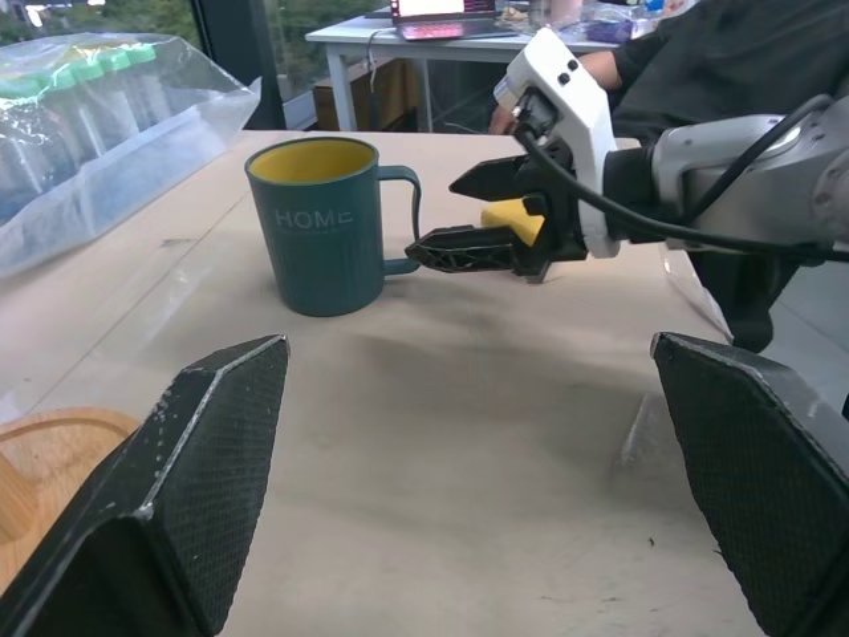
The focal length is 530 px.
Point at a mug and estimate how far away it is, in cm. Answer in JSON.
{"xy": [325, 226], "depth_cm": 30.0}
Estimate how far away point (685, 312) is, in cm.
33.3
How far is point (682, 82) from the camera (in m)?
0.879
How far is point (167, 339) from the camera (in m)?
0.335
